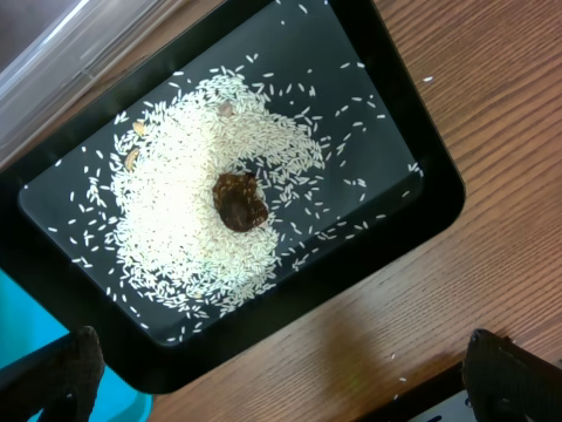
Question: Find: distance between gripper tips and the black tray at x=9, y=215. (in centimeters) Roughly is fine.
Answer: 24 cm

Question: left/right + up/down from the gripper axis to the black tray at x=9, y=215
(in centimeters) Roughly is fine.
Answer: left by 18 cm and down by 4 cm

